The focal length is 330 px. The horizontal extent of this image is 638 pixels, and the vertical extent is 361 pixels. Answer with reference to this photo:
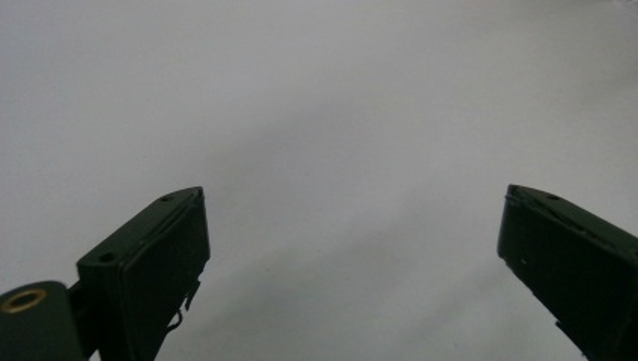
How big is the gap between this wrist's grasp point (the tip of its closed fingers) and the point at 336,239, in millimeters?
29

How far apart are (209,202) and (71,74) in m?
0.130

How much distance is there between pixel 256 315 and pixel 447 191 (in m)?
0.097

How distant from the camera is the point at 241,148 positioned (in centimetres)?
16.2

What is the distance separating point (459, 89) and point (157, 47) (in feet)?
0.607

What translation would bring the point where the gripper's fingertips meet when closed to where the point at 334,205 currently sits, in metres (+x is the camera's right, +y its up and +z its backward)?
(-0.003, -0.003, -0.032)

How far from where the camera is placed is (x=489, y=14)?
8.67 inches

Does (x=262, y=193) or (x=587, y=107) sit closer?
(x=262, y=193)

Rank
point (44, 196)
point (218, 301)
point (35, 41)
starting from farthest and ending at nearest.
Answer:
point (35, 41) → point (44, 196) → point (218, 301)

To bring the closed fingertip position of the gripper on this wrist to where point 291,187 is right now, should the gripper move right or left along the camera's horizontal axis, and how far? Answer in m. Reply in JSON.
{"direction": "left", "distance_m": 0.022}

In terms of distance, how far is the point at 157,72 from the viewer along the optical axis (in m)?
0.192

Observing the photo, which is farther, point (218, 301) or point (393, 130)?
point (393, 130)

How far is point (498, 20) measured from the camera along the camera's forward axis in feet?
0.711

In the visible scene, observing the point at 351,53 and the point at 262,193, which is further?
the point at 351,53

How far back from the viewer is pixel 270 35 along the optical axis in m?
0.210

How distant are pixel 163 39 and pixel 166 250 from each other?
0.612 ft

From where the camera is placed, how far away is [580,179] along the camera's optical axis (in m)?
0.151

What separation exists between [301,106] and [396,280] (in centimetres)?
10.2

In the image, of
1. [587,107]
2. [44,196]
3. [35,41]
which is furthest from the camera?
[35,41]

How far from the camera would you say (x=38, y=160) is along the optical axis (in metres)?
0.159

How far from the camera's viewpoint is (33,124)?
0.565ft

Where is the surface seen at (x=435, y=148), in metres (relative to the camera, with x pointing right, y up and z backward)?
(0.057, 0.016, -0.161)

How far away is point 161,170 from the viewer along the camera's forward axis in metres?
0.155

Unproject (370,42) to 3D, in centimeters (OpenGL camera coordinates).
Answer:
(3.2, 8.7, -20.5)

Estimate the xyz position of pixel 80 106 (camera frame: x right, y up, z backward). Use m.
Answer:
(-0.132, 0.041, -0.179)

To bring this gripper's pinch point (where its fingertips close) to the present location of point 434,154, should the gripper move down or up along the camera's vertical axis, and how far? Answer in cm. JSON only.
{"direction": "up", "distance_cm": 2.0}

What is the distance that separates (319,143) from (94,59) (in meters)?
0.154
